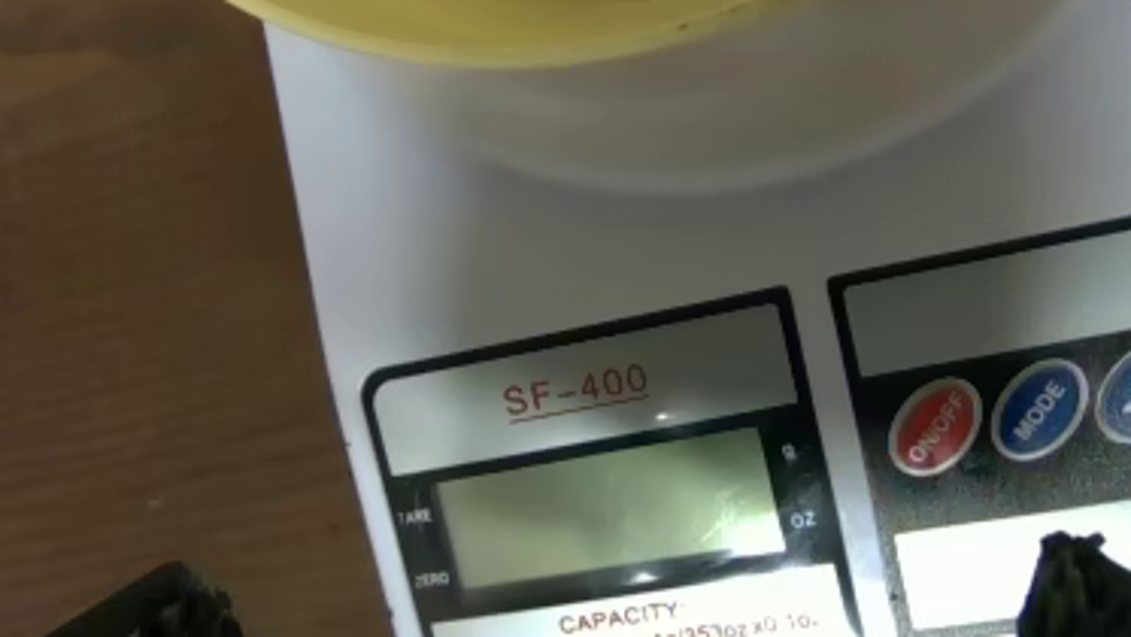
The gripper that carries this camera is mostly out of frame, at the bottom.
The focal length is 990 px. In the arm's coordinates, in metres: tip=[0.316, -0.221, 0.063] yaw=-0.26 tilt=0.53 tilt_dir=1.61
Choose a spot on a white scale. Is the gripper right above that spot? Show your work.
White scale: pixel (862, 301)
Spot straight below the gripper: (677, 512)
Error right in the image ≈ 0.027 m
Error up in the image ≈ 0.032 m
Image right, in the arm's axes = (cos(yaw), sin(yaw)) = (cos(-0.26), sin(-0.26)) = (0.966, -0.257)
Image up, in the arm's axes = (-sin(yaw), cos(yaw)) = (0.257, 0.966)
Move = error right × image right + error up × image up = 0.027 × (0.966, -0.257) + 0.032 × (0.257, 0.966) = (0.034, 0.024) m
Goal = tip + move = (0.316, -0.221) + (0.034, 0.024) = (0.350, -0.197) m
Length of the move = √(0.034² + 0.024²) = 0.042 m
Lined up (within 0.02 m)? 0.042 ≥ 0.02, so no
